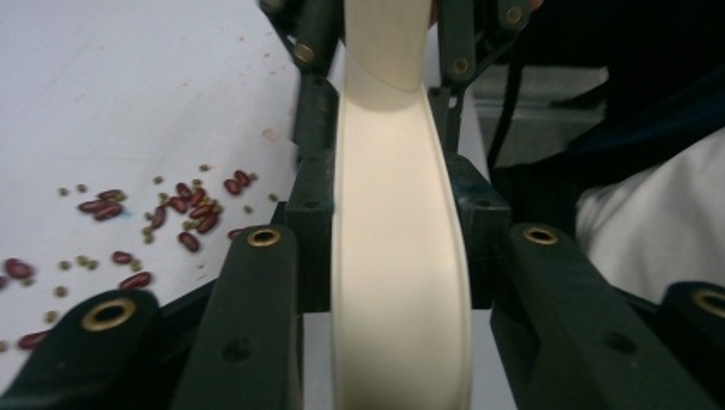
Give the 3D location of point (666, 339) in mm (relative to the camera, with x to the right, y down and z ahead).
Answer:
(53, 23, 63)

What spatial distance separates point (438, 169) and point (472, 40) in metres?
0.067

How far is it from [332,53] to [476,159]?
14.8cm

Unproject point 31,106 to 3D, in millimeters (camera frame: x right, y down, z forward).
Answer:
(-258, -77, 288)

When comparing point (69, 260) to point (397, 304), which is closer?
point (397, 304)

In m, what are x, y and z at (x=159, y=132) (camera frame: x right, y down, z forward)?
(-0.147, -0.053, 0.270)

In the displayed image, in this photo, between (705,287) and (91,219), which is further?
(91,219)

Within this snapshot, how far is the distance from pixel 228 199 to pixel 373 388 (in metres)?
0.190

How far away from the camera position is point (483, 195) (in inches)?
3.44

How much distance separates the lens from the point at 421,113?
102mm

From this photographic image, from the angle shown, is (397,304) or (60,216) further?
(60,216)

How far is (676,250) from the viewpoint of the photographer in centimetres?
20.3

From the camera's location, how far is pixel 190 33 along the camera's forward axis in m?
0.353

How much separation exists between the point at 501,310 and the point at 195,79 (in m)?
0.311

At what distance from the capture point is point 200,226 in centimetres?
22.0

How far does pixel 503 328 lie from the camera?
3.15 inches

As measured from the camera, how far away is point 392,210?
8.2 cm

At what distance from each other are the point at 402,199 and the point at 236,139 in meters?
0.211

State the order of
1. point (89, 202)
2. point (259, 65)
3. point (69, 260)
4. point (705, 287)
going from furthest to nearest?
point (259, 65) → point (89, 202) → point (69, 260) → point (705, 287)

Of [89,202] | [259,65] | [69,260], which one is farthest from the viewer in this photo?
[259,65]

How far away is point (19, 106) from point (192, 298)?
1.080 feet

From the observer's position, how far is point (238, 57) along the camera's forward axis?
328 mm

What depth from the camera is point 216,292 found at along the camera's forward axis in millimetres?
62
